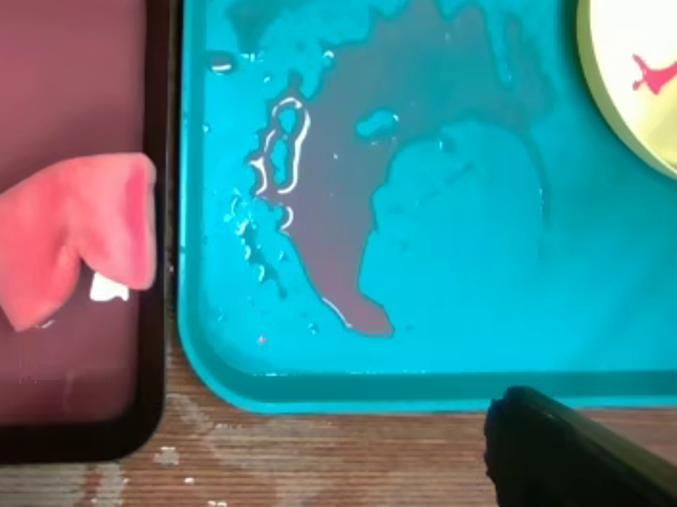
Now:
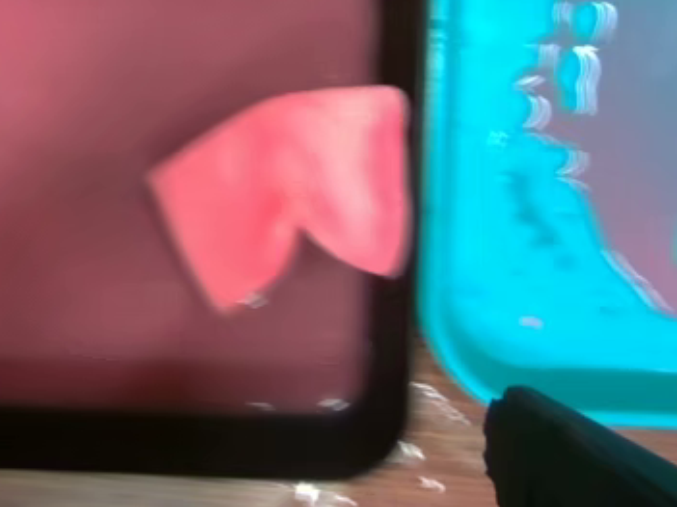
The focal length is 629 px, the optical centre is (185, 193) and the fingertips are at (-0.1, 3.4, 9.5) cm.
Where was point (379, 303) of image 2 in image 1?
[141, 322]
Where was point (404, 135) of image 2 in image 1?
[150, 189]
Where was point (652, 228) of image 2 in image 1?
[339, 267]
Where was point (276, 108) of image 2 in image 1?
[63, 169]
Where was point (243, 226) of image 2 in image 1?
[36, 257]
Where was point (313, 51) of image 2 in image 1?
[94, 128]
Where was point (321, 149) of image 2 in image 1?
[94, 197]
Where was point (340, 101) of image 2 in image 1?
[108, 163]
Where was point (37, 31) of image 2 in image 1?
out of view
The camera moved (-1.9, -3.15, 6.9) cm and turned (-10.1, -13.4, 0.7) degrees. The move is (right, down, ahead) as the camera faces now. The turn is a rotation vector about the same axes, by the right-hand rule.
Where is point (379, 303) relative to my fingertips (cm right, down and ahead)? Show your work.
In image 1: (141, 322)
Lens distortion: small
With the camera's turn undone = (141, 322) rotated by (10.1, 13.4, -0.7) degrees = (290, 209)
Parallax in y = 209 − 303 = -94 px
Pixels from centre = 209 − 193 = 16 px
Depth = (focal length × move down − pixels from centre × move ahead) ÷ parallax = (629 × (-3.15) − 16 × 6.9) ÷ (-94) = (-1981.35 − 110.4) ÷ (-94) = -2091.75 ÷ (-94) = 22.3 cm
Right of the camera = (x − centre x) × depth ÷ focal length = (379 − 185) × 22.3 ÷ 629 = 6.9 cm
Down from the camera = (y − centre y) × depth ÷ focal length = (303 − 193) × 22.3 ÷ 629 = 3.9 cm
Offset = (right, down, depth) − fingertips = (6.9, 3.9, 22.3) − (-0.1, 3.4, 9.5) = (7.0, 0.5, 12.8) cm
Is that point where the fingertips would close? no
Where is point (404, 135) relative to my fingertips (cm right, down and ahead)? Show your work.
In image 1: (150, 189)
Lens distortion: small
With the camera's turn undone = (150, 189) rotated by (10.1, 13.4, -0.7) degrees = (299, 75)
Parallax in x = 299 − 404 = -105 px
Pixels from centre = 299 − 185 = 114 px
Depth = (focal length × move right − pixels from centre × move ahead) ÷ parallax = (629 × (-1.9) − 114 × 6.9) ÷ (-105) = (-1195.1 − 786.6) ÷ (-105) = -1981.7 ÷ (-105) = 18.9 cm
Right of the camera = (x − centre x) × depth ÷ focal length = (404 − 185) × 18.9 ÷ 629 = 6.6 cm
Down from the camera = (y − centre y) × depth ÷ focal length = (135 − 193) × 18.9 ÷ 629 = -1.7 cm
Offset = (right, down, depth) − fingertips = (6.6, -1.7, 18.9) − (-0.1, 3.4, 9.5) = (6.7, -5.1, 9.4) cm
Is that point where the fingertips would close? no
